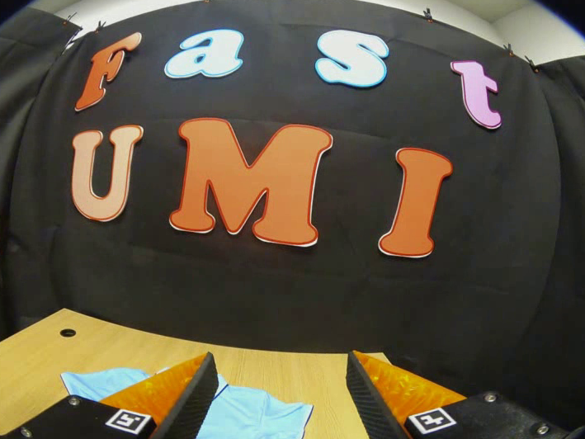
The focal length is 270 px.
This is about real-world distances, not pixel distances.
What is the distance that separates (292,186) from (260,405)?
524mm

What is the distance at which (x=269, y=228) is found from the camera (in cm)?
58.7

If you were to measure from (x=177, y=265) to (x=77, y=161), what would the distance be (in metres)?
0.49

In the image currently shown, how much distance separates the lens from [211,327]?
62.8 centimetres

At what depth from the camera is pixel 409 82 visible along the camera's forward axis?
56.1cm

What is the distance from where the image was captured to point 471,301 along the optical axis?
589 mm

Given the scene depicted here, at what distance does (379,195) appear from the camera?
584 mm

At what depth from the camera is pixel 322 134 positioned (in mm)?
569

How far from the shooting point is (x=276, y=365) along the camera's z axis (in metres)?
0.57

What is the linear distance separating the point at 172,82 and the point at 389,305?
87.7 centimetres

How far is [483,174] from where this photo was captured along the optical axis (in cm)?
58.0

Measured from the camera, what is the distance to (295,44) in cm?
55.5

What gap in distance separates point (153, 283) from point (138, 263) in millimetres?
73

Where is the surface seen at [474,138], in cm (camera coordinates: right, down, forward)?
(50.1, -26.6, 57.4)

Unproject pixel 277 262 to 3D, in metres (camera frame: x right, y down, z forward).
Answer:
(-0.034, 0.113, 0.600)

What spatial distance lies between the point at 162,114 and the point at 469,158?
2.649 ft

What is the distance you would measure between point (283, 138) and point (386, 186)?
0.862ft

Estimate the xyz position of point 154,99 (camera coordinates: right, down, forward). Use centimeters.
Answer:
(-35.8, -37.4, 57.2)
